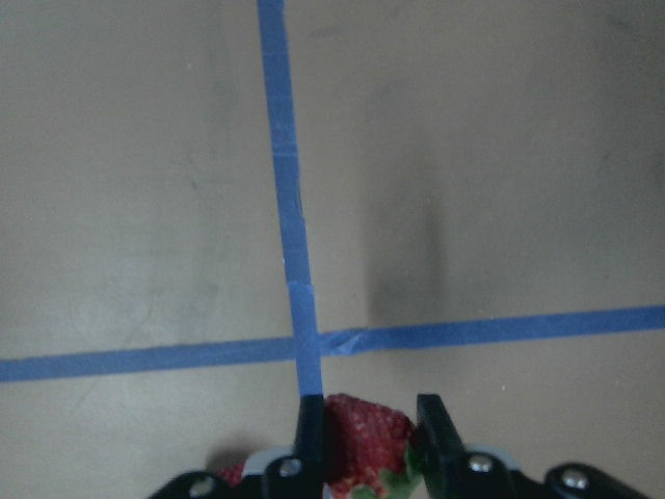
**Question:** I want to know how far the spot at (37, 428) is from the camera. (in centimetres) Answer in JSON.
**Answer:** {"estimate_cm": 20.2}

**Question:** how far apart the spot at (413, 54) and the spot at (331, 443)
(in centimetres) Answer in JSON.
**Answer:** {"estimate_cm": 14.0}

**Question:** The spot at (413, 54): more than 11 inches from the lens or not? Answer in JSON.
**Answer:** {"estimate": false}

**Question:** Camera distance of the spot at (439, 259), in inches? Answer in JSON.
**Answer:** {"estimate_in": 7.6}

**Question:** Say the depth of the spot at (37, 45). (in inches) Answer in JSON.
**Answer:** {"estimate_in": 7.2}

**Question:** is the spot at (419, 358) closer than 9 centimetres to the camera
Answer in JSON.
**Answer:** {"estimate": false}

